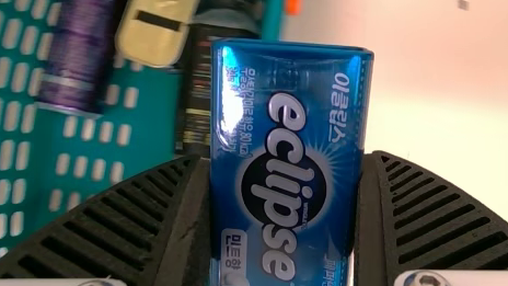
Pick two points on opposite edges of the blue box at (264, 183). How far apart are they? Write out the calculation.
Actual size ≈ 3.8 cm
Opposite edges: (210, 180), (355, 190)
Size in the image = √((355 - 210)² + (190 - 180)²) = 145 px
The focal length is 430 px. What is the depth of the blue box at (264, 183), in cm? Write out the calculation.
Depth = focal length · actual size / size in the image = 430 · 3.8 / 145 = 11.3 cm
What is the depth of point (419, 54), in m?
0.30
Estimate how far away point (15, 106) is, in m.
0.37
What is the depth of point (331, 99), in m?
0.10
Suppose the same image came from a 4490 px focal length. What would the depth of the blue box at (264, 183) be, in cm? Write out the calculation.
Depth = focal length · actual size / size in the image = 4490 · 3.8 / 145 = 117.7 cm
